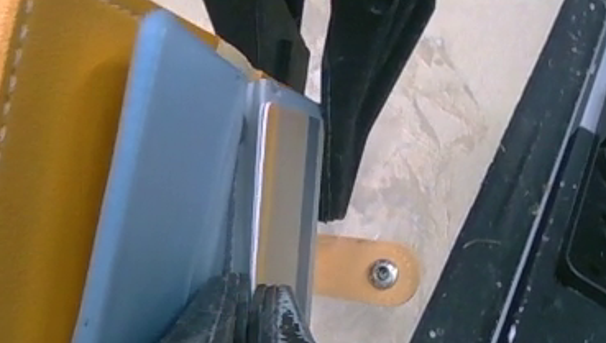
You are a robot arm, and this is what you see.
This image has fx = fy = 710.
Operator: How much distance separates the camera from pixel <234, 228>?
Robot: 14.0 cm
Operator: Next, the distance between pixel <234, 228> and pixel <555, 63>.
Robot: 39.8 cm
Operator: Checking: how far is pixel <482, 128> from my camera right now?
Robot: 40.3 cm
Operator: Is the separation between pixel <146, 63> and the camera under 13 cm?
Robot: yes
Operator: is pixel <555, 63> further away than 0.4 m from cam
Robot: yes
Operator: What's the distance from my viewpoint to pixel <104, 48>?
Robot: 9.5 cm
